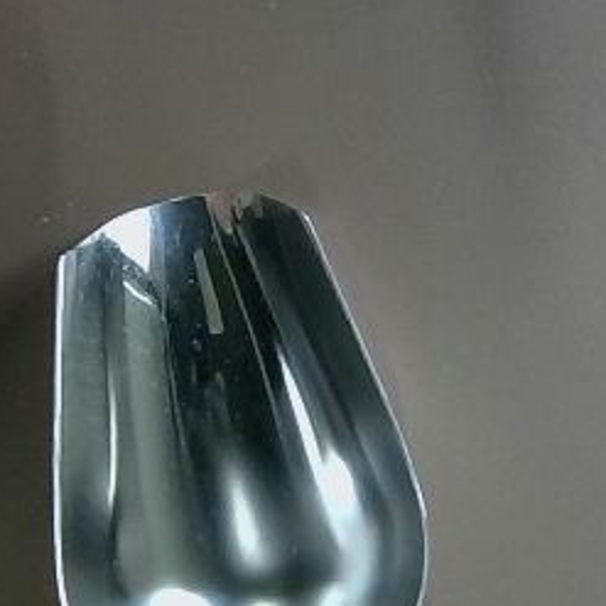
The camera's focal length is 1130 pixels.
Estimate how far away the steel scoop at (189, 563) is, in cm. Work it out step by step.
Physical span ~ 9.8 cm
Opposite edges: (57, 563), (425, 563)
Span in pixels = 425 - 57 = 368 px
Distance from the camera = focal length * physical span / span in pixels = 1130 * 9.8 / 368 = 30.1 cm
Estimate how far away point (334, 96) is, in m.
0.33
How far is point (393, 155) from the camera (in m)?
0.33
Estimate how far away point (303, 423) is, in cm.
31.4
